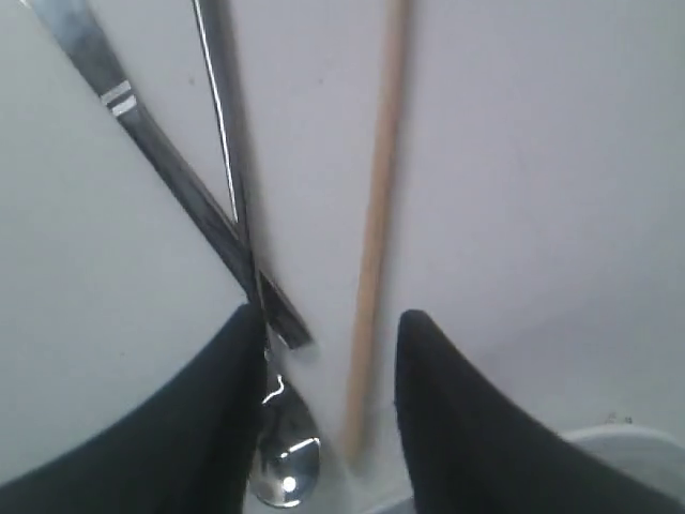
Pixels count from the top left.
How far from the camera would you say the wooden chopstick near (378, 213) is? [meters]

0.213

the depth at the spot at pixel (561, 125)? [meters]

0.212

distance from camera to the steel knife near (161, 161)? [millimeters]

200

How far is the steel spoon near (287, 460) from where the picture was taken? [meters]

0.214

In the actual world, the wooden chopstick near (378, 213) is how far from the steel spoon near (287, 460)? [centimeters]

10.6

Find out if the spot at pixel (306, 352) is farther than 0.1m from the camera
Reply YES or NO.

YES

